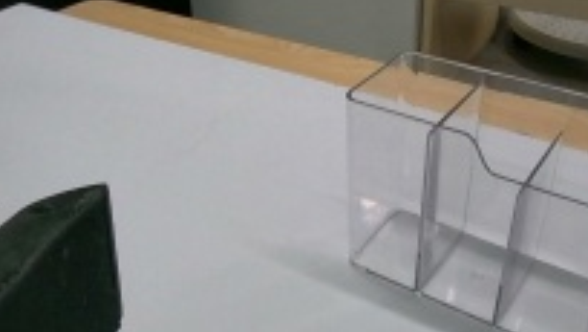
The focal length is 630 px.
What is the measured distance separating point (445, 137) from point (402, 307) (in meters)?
0.096

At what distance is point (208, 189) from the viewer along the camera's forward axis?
396mm

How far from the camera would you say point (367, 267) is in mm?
325

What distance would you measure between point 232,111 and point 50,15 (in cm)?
30.5

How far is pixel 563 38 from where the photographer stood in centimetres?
177.5

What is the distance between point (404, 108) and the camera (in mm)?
311

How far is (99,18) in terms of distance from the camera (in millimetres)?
703

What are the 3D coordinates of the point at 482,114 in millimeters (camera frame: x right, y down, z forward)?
(91, -25, 297)

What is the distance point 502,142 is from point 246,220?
153mm

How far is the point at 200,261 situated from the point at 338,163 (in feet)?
0.396

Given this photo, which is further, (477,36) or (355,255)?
(477,36)

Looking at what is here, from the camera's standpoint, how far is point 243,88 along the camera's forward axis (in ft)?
1.676

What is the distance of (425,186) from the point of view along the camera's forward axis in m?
0.273

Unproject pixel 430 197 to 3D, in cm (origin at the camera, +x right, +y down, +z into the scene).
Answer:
(6.1, 1.4, 27.4)

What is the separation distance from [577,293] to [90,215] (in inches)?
8.71

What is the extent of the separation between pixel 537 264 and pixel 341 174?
0.166 meters

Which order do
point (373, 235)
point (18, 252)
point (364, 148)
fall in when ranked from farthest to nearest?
point (373, 235) → point (364, 148) → point (18, 252)

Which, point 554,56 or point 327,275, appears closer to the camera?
point 327,275

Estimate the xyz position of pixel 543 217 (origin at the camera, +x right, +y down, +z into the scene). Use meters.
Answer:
(0.099, 0.021, 0.241)

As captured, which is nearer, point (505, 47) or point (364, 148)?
point (364, 148)

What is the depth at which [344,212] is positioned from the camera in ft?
1.208

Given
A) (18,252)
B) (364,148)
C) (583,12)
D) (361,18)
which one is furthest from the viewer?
(361,18)

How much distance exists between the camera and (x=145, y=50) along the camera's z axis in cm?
58.3
